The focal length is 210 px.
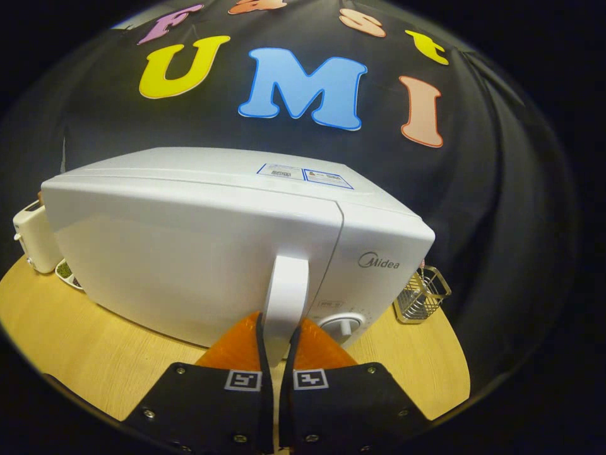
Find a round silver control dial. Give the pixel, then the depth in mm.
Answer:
[341, 325], 142 mm

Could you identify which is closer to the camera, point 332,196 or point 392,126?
point 332,196

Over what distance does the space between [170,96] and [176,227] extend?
633 mm

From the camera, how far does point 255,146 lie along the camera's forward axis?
513mm

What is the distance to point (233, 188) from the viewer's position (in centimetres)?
11.4

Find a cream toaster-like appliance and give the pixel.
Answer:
[35, 240]

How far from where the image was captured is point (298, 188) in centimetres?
13.4

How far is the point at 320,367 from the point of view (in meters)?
0.075

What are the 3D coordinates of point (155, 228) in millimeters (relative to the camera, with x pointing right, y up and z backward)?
(-88, 0, -102)

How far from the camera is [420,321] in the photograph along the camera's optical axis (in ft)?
0.997

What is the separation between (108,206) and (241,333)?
0.130 metres

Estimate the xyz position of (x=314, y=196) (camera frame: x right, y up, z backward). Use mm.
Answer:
(7, 21, -124)

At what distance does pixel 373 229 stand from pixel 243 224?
0.069 m

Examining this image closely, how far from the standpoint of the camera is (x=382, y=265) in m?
0.121

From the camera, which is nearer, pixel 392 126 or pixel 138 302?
pixel 138 302

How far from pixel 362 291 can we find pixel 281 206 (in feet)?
0.284

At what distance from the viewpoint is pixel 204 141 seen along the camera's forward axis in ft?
1.611

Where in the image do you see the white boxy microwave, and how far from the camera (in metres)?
[196, 252], 0.112 metres

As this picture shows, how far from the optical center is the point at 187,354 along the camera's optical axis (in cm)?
18.2

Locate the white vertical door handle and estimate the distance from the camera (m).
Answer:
[285, 296], 0.103 m

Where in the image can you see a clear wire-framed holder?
(421,295)

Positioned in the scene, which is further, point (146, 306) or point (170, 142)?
point (170, 142)
